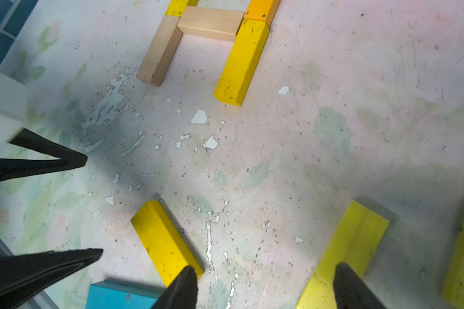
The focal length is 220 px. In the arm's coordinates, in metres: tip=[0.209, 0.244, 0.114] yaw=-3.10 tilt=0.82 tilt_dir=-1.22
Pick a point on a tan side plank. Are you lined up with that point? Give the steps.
Tan side plank: at (203, 21)
Spot straight below the gripper: (297, 247)
Offset right in the picture: about -0.103 m
Offset up in the picture: about 0.240 m
Picture right, in the arm's axes = (cos(yaw), sin(yaw)) = (cos(-3.10), sin(-3.10)) = (-0.999, -0.042)
Picture up, in the arm's axes = (-sin(yaw), cos(yaw)) = (0.042, -0.999)
Move = offset right * picture right + offset up * picture up = -0.103 * (-0.999, -0.042) + 0.240 * (0.042, -0.999) = (0.113, -0.235) m
Target = tip + move = (0.209, 0.244) + (0.113, -0.235) = (0.322, 0.009) m
Length of the move = sqrt(0.113^2 + (-0.235)^2) = 0.261 m
Lined up (within 0.02 m)? 0.261 >= 0.02, so no
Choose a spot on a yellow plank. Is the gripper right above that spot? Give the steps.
Yellow plank: at (170, 254)
Spot straight below the gripper: (297, 247)
Offset right in the picture: about -0.118 m
Offset up in the picture: about -0.008 m
Picture right, in the arm's axes = (cos(yaw), sin(yaw)) = (cos(-3.10), sin(-3.10)) = (-0.999, -0.042)
Picture up, in the arm's axes = (-sin(yaw), cos(yaw)) = (0.042, -0.999)
Move = offset right * picture right + offset up * picture up = -0.118 * (-0.999, -0.042) + (-0.008) * (0.042, -0.999) = (0.118, 0.013) m
Target = tip + move = (0.209, 0.244) + (0.118, 0.013) = (0.327, 0.257) m
Length of the move = sqrt(0.118^2 + 0.013^2) = 0.119 m
Lined up (within 0.02 m)? 0.119 >= 0.02, so no
